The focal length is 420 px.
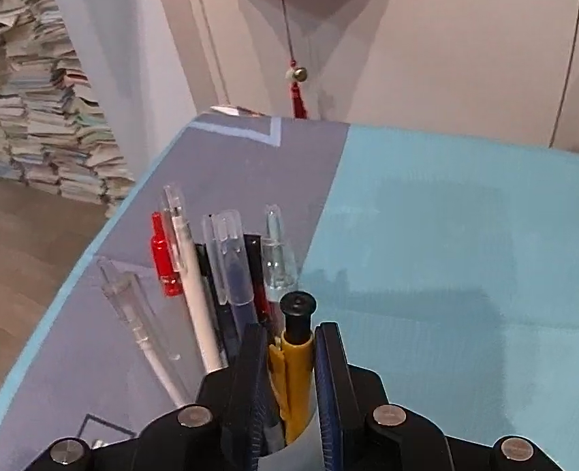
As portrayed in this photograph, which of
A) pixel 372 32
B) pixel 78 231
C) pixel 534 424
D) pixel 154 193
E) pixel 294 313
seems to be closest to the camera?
pixel 294 313

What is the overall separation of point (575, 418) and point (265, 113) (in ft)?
2.033

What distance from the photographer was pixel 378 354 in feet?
0.761

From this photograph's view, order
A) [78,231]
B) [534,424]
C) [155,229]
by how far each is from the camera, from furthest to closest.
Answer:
[78,231] → [534,424] → [155,229]

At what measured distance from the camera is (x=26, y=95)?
93.9 centimetres

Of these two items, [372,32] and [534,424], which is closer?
[534,424]

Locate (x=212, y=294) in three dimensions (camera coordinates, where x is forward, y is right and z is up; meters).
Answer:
(0.147, -0.027, -0.021)

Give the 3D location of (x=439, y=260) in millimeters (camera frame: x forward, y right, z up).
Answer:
(266, 99, -17)

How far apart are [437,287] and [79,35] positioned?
677 mm

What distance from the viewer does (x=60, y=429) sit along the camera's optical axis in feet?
0.722

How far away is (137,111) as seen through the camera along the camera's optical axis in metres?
0.691

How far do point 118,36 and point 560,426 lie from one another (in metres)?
0.710

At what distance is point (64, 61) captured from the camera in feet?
2.604

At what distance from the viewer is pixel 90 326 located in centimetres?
27.1

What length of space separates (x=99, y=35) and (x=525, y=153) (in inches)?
24.89

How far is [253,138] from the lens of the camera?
38.6 cm

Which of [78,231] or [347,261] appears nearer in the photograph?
[347,261]

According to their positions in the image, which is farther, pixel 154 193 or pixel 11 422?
pixel 154 193

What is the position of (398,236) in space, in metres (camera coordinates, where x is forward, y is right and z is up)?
(0.285, 0.075, -0.001)

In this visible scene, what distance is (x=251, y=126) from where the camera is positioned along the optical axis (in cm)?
39.9

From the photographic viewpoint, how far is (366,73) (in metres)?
0.553

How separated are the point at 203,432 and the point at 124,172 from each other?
100.6 cm

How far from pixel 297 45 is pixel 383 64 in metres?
0.126
